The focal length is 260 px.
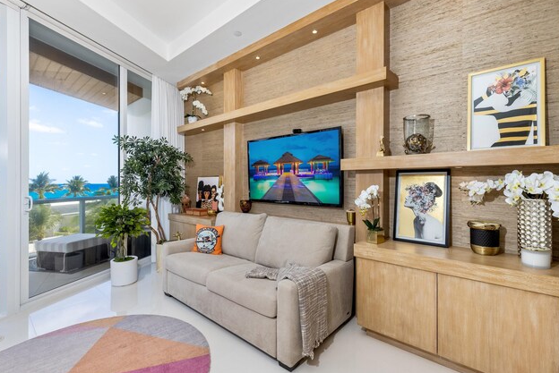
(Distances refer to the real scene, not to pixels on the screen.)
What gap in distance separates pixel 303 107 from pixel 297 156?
573 mm

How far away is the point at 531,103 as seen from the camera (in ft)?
5.90

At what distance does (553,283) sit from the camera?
1.40 meters

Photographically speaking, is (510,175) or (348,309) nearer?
(510,175)

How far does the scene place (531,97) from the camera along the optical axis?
1.80 m

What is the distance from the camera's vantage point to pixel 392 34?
2.43 meters

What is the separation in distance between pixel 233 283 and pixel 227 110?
253cm

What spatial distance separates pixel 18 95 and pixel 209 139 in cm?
226

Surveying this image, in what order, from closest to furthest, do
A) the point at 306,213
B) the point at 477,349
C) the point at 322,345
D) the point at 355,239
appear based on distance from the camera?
the point at 477,349
the point at 322,345
the point at 355,239
the point at 306,213

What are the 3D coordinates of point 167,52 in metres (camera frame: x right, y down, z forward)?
(-1.59, -1.92, 3.70)

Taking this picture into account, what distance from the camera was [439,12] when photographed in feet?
7.21

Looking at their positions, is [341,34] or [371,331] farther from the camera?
[341,34]

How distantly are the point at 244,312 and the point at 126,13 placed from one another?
357 cm

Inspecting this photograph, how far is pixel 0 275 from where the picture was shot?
256 cm

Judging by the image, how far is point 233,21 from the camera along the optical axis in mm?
2837

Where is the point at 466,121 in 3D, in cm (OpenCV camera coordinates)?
(151, -53, 208)

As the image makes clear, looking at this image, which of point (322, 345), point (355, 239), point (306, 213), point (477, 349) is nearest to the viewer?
point (477, 349)

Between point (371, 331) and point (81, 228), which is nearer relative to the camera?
point (371, 331)

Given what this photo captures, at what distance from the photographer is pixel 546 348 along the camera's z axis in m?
1.43

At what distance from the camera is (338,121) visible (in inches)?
110

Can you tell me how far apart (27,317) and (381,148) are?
3.69 m

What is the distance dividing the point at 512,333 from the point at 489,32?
6.97ft

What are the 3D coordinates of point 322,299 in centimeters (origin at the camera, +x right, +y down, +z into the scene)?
(33, 85, 194)
